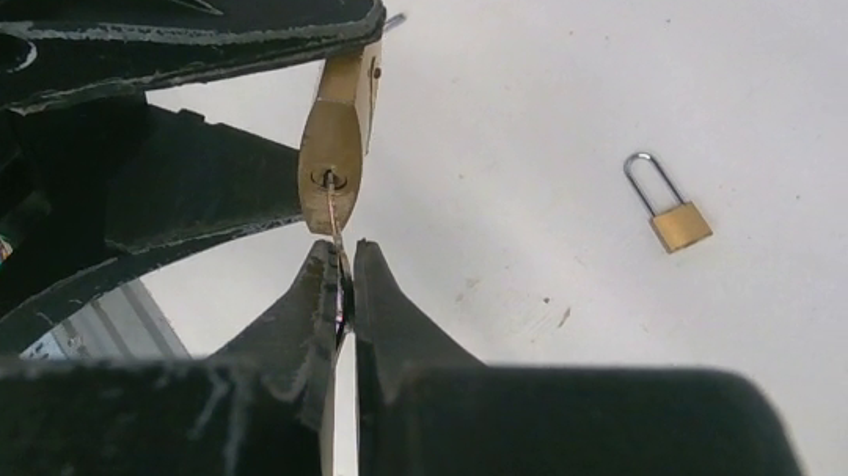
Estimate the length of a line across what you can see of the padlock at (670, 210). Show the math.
Actual size ≈ 7.4 cm
Edge pixels: (636, 152), (691, 244)
Apparent size = √((691 − 636)² + (244 − 152)²) = 107 px
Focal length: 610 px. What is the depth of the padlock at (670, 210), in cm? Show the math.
Distance = focal length × actual size / apparent size = 610 × 7.4 / 107 = 42.2 cm
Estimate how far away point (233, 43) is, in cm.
13.2
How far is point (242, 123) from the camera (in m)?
0.537
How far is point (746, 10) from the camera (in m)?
0.453
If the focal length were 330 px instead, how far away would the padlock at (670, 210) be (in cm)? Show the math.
Distance = focal length × actual size / apparent size = 330 × 7.4 / 107 = 22.8 cm
